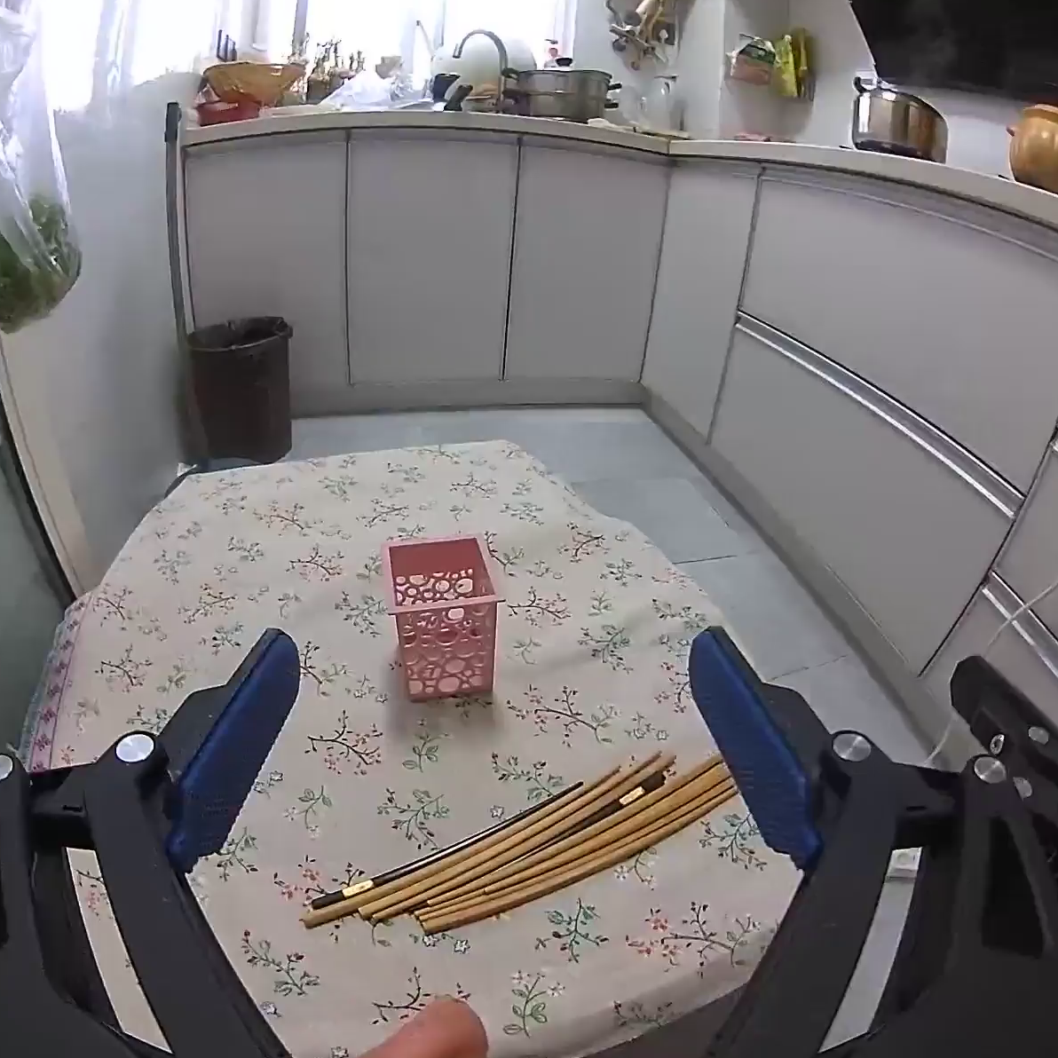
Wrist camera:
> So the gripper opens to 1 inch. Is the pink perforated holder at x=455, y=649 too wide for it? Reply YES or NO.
YES.
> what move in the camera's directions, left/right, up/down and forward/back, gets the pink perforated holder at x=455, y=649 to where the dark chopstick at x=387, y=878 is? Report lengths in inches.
1.5 inches to the left, 5.0 inches down, 4.2 inches back.
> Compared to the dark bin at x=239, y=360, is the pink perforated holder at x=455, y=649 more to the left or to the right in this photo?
Right.
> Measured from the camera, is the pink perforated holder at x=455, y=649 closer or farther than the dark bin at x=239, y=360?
Closer.
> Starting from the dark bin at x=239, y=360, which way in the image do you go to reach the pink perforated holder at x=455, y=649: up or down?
Down.
